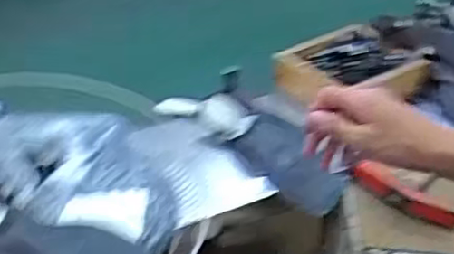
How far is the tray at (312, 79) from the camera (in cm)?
100.7
